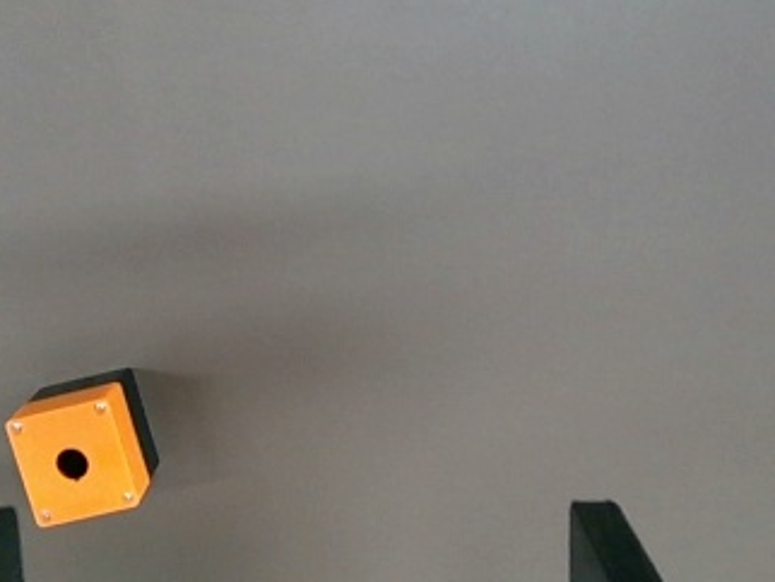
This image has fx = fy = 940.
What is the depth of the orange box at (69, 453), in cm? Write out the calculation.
True size ~ 9.1 cm
Endpoints: (19, 467), (151, 431)
Size in pixels = sqrt((151 - 19)**2 + (467 - 431)**2) = 137 px
Depth = focal length * true size / size in pixels = 940 * 9.1 / 137 = 62.4 cm
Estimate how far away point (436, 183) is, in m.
0.646
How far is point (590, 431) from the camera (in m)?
0.669
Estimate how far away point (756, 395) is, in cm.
66.2
